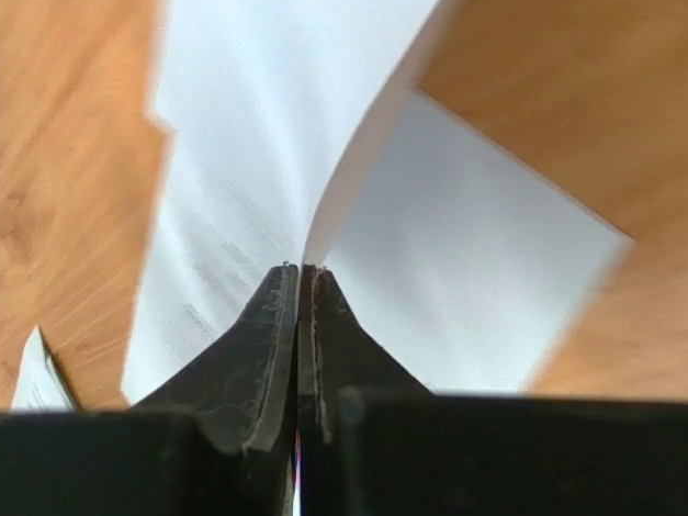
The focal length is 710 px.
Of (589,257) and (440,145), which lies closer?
(589,257)

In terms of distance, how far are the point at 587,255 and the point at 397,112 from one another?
80 mm

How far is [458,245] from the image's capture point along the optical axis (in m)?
0.242

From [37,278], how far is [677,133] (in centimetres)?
47.4

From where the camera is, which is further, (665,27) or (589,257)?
(589,257)

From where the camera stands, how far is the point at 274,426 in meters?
0.073

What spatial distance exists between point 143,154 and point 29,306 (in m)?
0.254

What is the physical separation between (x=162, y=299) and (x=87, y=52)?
0.148 meters

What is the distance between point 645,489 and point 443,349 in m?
0.228

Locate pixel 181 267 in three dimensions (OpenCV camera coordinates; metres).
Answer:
(-0.086, 0.005, 0.372)

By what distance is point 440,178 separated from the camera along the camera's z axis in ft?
0.787

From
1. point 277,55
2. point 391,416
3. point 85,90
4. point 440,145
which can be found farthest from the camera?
point 85,90

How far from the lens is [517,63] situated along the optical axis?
0.685 feet

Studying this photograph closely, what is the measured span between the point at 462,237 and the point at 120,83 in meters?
0.225

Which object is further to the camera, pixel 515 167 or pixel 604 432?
pixel 515 167

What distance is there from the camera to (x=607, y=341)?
0.214 metres

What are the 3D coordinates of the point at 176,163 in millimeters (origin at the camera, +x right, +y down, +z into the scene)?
(-85, -48, 350)

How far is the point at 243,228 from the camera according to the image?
1.063 feet

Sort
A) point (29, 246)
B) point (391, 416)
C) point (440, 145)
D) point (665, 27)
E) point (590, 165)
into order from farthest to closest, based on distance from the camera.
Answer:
point (29, 246)
point (440, 145)
point (590, 165)
point (665, 27)
point (391, 416)

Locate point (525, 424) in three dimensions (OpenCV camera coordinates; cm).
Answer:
(0.8, 0.8, 3.5)

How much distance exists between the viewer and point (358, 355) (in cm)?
9.8

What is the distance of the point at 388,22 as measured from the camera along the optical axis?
0.235m

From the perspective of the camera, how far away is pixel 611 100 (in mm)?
193
